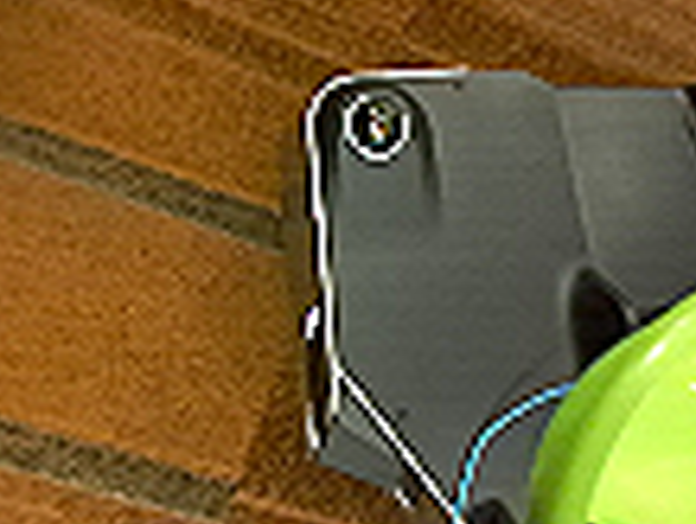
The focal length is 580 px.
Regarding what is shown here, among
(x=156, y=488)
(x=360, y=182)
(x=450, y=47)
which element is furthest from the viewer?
(x=450, y=47)

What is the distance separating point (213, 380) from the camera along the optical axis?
71.1 centimetres

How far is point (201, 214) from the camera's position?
29.04 inches

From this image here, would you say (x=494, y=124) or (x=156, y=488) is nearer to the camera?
(x=494, y=124)

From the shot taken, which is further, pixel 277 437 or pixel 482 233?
pixel 277 437

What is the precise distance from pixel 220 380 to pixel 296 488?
0.524ft

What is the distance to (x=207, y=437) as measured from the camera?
2.300 ft

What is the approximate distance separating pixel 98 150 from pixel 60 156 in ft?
0.139

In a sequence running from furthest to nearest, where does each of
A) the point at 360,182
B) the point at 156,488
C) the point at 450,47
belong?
1. the point at 450,47
2. the point at 156,488
3. the point at 360,182

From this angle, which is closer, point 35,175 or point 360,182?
point 360,182

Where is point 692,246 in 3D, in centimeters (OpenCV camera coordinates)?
(32.5, -1.5, 51.4)

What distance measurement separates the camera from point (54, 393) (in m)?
0.693

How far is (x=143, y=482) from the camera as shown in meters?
0.688

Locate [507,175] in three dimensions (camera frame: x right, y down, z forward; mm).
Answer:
(136, -74, 483)

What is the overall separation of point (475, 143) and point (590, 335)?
0.611 ft

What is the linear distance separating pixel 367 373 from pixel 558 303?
0.170 meters

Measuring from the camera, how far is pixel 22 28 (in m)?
0.749

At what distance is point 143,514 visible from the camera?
0.683 m

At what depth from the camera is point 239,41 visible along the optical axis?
777 millimetres

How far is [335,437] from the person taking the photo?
404 mm

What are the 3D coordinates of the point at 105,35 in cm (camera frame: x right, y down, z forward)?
(-29.4, -27.9, 75.8)

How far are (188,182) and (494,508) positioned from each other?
26.33 inches

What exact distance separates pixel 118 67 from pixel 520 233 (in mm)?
551
